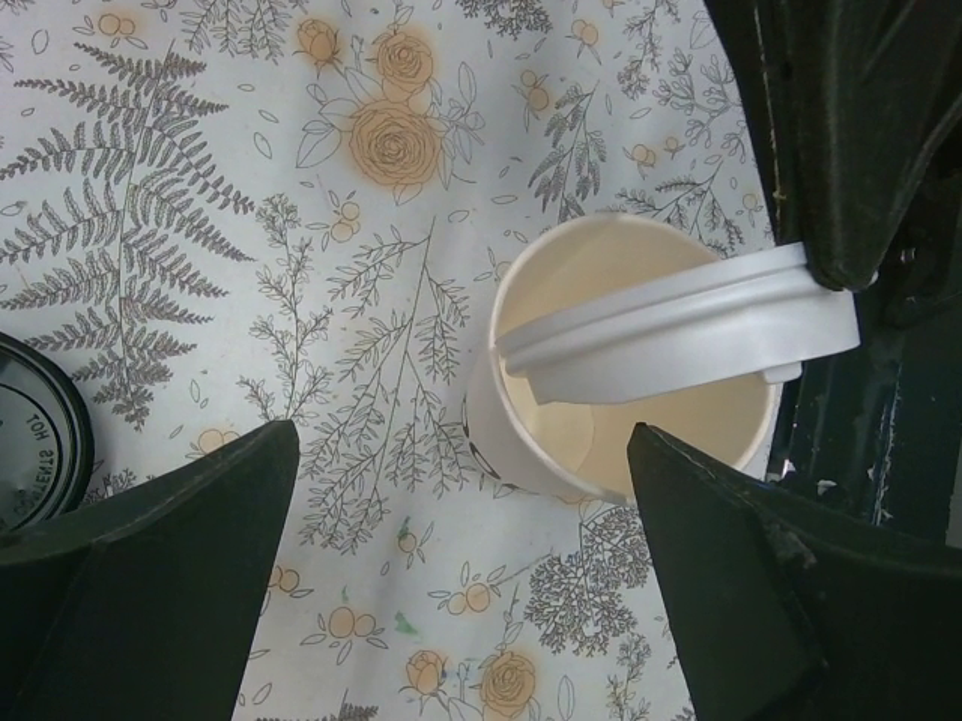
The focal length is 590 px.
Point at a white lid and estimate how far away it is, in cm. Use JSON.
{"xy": [749, 314], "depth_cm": 11.1}
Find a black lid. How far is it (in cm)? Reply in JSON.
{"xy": [45, 421], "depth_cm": 21.5}
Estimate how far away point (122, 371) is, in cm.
23.5
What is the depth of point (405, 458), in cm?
26.3
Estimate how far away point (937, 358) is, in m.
0.35
